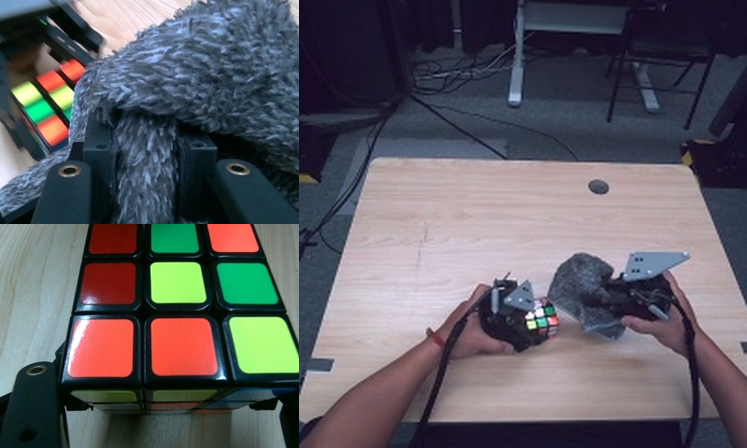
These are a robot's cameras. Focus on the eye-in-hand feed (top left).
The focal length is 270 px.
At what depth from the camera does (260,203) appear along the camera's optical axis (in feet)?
0.19

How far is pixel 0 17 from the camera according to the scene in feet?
0.41

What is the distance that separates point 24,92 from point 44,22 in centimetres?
5.4

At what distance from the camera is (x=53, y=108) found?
0.17 m

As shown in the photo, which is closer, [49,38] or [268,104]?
[268,104]

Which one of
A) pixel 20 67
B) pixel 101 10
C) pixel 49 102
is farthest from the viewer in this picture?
pixel 101 10

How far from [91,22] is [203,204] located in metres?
0.30

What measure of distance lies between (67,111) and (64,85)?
0.077ft

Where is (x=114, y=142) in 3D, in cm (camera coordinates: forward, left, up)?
(7.7, 1.0, -0.9)

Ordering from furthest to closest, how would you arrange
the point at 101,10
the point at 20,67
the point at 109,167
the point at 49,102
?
the point at 101,10 → the point at 20,67 → the point at 49,102 → the point at 109,167

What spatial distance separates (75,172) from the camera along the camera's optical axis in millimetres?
67

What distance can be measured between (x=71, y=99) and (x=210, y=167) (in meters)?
0.12

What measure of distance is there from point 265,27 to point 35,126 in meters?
0.13

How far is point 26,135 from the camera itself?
17.3cm

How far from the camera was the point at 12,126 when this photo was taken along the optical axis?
175 mm

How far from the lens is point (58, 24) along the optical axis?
203 mm

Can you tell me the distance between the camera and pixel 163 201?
73 millimetres

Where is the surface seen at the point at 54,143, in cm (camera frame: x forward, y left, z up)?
(15.3, 5.7, -1.9)

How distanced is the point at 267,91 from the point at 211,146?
0.88 inches

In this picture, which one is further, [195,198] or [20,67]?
[20,67]

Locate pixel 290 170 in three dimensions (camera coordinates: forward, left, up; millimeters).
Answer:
(83, -40, -17)

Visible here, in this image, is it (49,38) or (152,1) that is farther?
(152,1)

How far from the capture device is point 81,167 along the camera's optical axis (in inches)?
2.64
